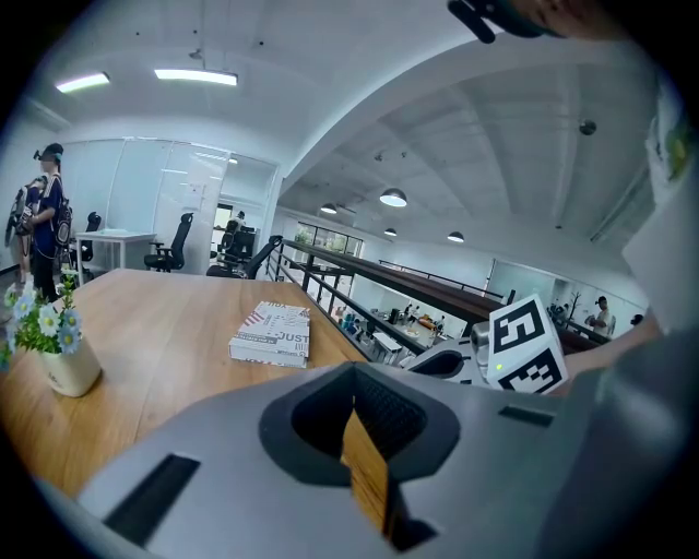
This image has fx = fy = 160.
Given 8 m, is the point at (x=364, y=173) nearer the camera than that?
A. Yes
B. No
A.
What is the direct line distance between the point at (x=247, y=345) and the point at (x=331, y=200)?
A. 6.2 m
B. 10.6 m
A.
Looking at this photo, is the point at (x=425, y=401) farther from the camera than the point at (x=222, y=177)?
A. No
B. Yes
A.
